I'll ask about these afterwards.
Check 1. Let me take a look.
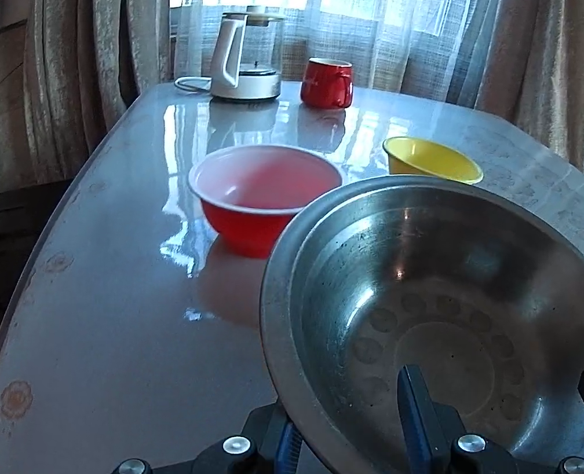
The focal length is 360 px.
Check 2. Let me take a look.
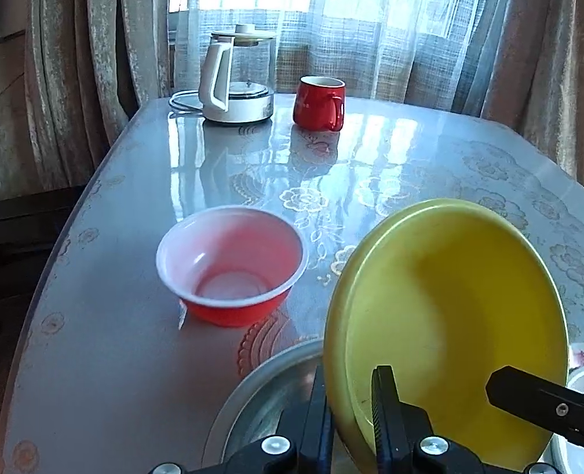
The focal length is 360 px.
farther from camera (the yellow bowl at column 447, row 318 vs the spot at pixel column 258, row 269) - the spot at pixel column 258, row 269
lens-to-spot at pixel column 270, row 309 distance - 26.1 cm
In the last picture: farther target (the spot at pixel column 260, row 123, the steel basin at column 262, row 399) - the spot at pixel column 260, row 123
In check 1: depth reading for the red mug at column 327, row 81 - 57.5 cm
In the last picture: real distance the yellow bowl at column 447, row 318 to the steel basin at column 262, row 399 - 10.5 cm
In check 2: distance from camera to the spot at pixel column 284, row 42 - 99.6 cm
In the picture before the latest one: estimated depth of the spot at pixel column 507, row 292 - 16.9 cm
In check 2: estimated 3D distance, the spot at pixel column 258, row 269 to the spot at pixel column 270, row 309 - 6.1 cm
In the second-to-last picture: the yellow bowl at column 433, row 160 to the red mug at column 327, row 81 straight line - 26.8 cm
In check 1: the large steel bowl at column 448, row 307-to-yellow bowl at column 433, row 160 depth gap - 23.5 cm
